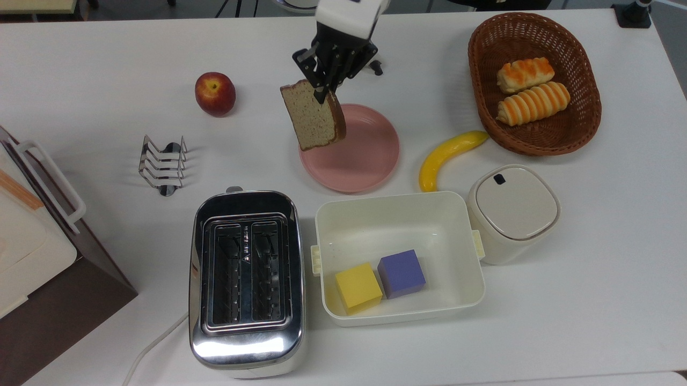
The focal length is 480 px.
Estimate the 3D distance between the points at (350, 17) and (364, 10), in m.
0.018
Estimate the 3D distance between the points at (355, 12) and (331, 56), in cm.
12.5
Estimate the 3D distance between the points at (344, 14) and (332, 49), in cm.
11.6
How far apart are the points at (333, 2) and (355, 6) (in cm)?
2.5
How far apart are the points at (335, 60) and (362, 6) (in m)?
0.125
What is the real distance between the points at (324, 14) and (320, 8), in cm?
0.8
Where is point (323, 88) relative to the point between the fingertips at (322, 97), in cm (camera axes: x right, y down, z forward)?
0.2, -0.8, -3.2
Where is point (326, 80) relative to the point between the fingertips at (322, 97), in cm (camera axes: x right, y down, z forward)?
0.8, -1.4, -5.2
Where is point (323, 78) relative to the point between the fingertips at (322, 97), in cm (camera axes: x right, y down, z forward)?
0.4, -1.7, -5.5
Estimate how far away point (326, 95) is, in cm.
72.8
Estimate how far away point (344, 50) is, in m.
0.646
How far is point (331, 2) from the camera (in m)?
0.518
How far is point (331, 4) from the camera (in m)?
0.517
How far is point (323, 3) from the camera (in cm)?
51.7
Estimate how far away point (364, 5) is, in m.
0.524
